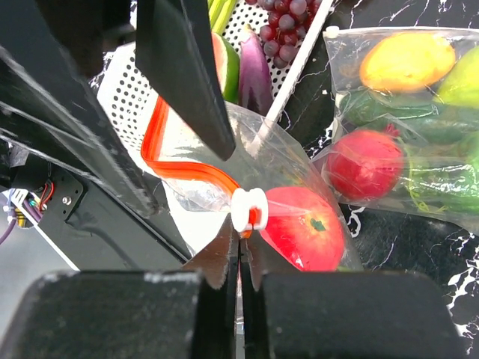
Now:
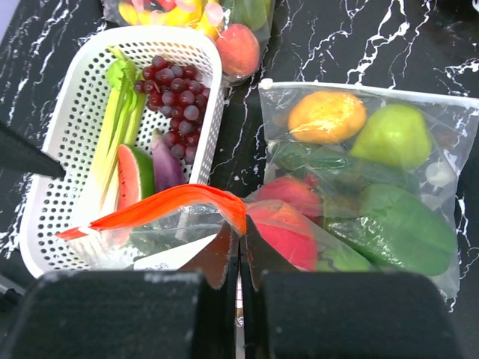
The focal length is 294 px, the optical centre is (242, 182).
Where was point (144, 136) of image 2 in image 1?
[231, 32]
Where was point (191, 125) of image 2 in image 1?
[294, 21]
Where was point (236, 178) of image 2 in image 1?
[324, 92]
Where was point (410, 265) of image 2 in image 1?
out of view
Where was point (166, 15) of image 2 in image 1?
out of view
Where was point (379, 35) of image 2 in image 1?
out of view
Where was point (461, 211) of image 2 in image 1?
out of view
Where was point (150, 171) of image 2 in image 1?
[236, 69]
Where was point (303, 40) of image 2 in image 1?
out of view
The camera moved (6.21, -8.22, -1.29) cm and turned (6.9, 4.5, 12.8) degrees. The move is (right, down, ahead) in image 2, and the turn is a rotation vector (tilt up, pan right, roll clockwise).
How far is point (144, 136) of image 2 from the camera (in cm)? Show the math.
Match in image 1: (231, 32)
Lens distortion: small
With the camera's turn undone = (231, 32) rotated by (-6.9, -4.5, -12.8) degrees = (181, 81)
Disparity in y = 81 - 136 = -55 px
Pixels from centre = 81 - 182 = -101 px
Depth = (focal length × move down - pixels from centre × move ahead) / disparity = (294 × (-8.22) - (-101) × (-1.29)) / (-55) = (-2416.68 - 130.29) / (-55) = -2546.97 / (-55) = 46.3 cm
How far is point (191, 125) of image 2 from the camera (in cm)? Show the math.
Match in image 1: (294, 21)
Lens distortion: small
With the camera's turn undone = (294, 21) rotated by (-6.9, -4.5, -12.8) degrees = (238, 61)
Disparity in y = 61 - 125 = -64 px
Pixels from centre = 61 - 182 = -121 px
Depth = (focal length × move down - pixels from centre × move ahead) / disparity = (294 × (-8.22) - (-121) × (-1.29)) / (-64) = (-2416.68 - 156.09) / (-64) = -2572.77 / (-64) = 40.2 cm
